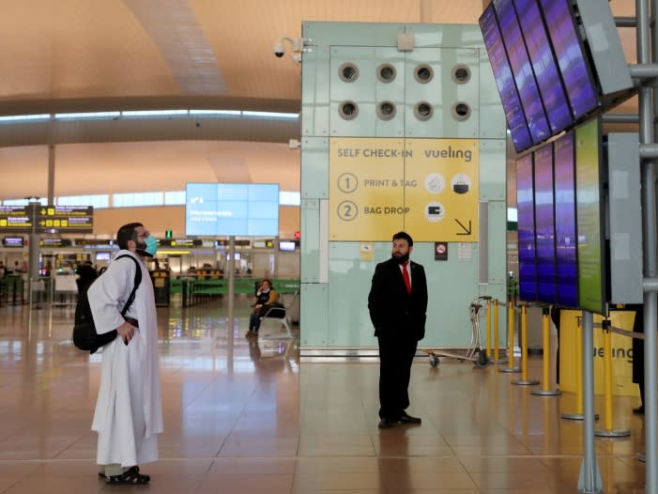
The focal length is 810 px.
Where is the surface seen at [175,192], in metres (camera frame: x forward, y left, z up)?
(49.74, 9.52, 3.40)

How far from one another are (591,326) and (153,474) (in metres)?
2.85

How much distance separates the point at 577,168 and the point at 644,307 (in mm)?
791

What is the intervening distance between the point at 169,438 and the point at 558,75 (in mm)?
3897

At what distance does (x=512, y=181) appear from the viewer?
3782 cm

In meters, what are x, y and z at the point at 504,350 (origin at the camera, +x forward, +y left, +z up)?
(12.08, -2.63, -1.55)

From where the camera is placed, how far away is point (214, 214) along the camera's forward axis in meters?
15.5

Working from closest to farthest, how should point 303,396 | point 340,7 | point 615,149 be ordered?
point 615,149 < point 303,396 < point 340,7

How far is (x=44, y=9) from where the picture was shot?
1847cm

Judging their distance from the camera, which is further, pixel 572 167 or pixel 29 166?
pixel 29 166

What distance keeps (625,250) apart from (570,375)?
16.3 ft

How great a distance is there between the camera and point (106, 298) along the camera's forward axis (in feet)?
16.0

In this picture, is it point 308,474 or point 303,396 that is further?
point 303,396

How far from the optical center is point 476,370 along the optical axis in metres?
10.4

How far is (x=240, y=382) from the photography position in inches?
365

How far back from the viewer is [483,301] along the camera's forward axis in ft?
38.6

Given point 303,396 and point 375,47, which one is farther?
point 375,47

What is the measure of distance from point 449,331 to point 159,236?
3883 cm

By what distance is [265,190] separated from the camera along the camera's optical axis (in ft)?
51.9

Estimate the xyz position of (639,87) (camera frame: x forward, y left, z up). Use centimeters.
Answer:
(396, -152, 78)

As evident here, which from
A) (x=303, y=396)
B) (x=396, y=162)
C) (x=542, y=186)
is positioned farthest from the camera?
(x=396, y=162)

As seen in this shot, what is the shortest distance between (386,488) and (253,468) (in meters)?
0.95

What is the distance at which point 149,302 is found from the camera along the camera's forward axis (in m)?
5.07
